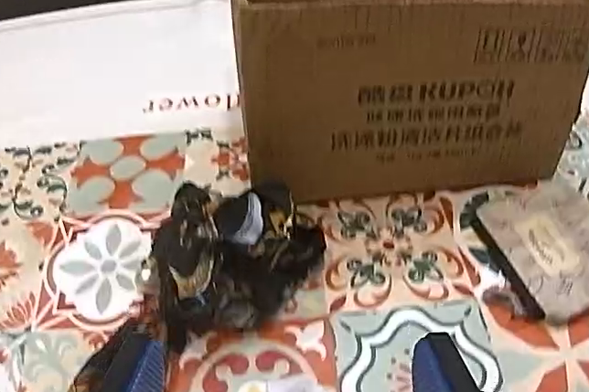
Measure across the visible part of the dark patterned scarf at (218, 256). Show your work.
Physical span ≈ 11.1 cm
Edge pixels: (143, 283), (315, 222)
Span in the image = √((315 − 143)² + (283 − 222)²) = 182 px
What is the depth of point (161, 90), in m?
0.508
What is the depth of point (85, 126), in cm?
47.4
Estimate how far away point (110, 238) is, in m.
0.375
